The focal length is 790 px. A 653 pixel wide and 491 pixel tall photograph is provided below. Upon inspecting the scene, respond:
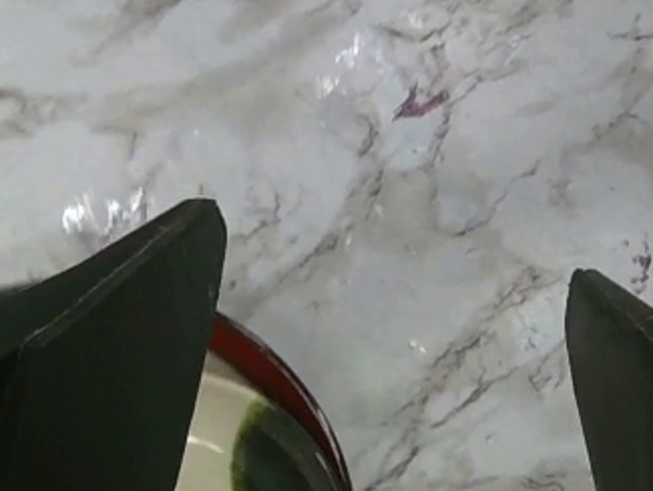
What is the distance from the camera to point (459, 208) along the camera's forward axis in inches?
14.00

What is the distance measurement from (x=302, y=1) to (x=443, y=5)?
0.212 ft

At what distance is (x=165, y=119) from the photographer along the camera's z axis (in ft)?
1.111

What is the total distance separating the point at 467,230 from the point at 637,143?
0.316ft

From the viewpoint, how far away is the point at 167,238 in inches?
5.09

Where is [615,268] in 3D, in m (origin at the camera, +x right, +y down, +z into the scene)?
(0.138, 0.011, 0.366)

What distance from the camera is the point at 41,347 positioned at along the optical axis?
91 millimetres

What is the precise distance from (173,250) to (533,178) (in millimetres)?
261

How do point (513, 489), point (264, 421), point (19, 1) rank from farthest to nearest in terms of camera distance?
point (513, 489) → point (19, 1) → point (264, 421)

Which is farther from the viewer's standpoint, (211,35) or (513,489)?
(513,489)

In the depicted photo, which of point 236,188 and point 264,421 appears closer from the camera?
point 264,421

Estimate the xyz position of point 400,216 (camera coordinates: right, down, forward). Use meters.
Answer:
(0.034, -0.013, 0.352)

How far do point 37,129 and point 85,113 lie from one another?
0.020m

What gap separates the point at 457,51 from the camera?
0.353m

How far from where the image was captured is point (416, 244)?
13.92 inches

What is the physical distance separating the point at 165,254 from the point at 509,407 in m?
0.269

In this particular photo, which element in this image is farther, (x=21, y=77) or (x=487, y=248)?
(x=487, y=248)

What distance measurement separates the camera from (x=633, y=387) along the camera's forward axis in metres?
0.109

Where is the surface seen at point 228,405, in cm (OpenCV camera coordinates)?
(-3.6, 6.0, 30.7)

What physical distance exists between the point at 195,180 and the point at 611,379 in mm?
247

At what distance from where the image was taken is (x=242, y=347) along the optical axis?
0.996ft

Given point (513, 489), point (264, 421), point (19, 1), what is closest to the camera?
point (264, 421)

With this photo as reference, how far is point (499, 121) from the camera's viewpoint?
0.357 m
